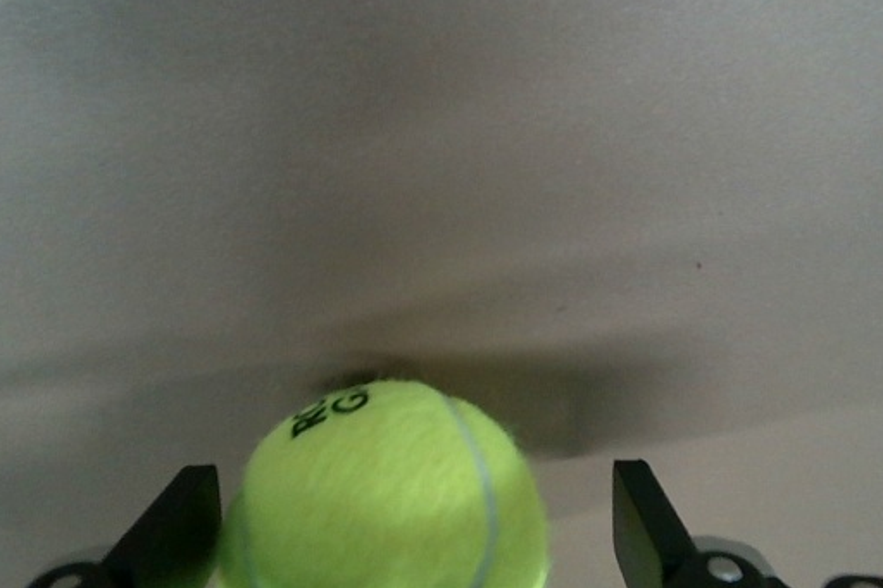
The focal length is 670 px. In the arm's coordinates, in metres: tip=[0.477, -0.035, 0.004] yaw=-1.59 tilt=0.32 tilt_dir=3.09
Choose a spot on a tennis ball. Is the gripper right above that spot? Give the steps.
Tennis ball: at (385, 519)
Going straight down, the gripper lands at: (419, 452)
Gap right in the image ≈ -0.003 m
Gap up in the image ≈ 0.025 m (measured in the arm's xy plane; from this camera angle, the point appears below the landing spot)
Image right, in the arm's axes = (cos(yaw), sin(yaw)) = (cos(-1.59), sin(-1.59)) = (-0.019, -1.000)
Image up, in the arm's axes = (-sin(yaw), cos(yaw)) = (1.000, -0.019)
Move = gap right × image right + gap up × image up = -0.003 × (-0.019, -1.000) + 0.025 × (1.000, -0.019) = (0.025, 0.003) m
New position = tip + move = (0.477, -0.035) + (0.025, 0.003) = (0.502, -0.032) m
Length of the move = √(0.025² + 0.003²) = 0.025 m
Lined up (within 0.02 m)? 0.025 ≥ 0.02, so no
